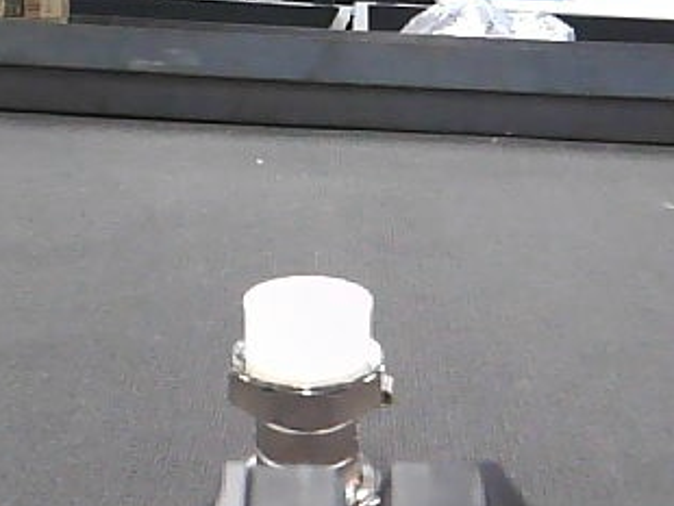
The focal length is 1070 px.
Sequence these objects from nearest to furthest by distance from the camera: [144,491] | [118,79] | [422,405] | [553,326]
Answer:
[144,491]
[422,405]
[553,326]
[118,79]

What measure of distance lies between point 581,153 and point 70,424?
0.547m

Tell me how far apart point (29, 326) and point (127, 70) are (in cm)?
45.9

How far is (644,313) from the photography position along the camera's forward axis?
58.5 cm

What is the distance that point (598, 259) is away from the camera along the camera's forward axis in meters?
0.663

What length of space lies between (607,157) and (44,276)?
0.476 m

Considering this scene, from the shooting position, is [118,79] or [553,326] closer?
[553,326]

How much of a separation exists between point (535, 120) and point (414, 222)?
0.984 ft

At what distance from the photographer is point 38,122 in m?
0.932

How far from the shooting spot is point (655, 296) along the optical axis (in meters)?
0.609

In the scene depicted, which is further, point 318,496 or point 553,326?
point 553,326

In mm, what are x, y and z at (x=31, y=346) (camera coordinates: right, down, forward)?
(-150, 46, 533)

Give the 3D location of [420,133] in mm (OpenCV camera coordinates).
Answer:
(73, -104, 934)

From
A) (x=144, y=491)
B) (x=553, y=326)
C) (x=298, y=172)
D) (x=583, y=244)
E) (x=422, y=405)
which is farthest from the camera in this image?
(x=298, y=172)

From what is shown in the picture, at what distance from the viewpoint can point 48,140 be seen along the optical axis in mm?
881

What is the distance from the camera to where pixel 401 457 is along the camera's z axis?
44.0 cm

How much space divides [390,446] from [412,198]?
34.3 centimetres

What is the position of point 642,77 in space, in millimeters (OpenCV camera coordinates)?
(275, -159, 965)

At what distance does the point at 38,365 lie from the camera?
0.513m

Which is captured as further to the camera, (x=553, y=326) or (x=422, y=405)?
(x=553, y=326)

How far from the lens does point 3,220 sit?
27.65 inches

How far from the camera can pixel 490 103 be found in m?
0.976

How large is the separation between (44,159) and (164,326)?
0.323 meters
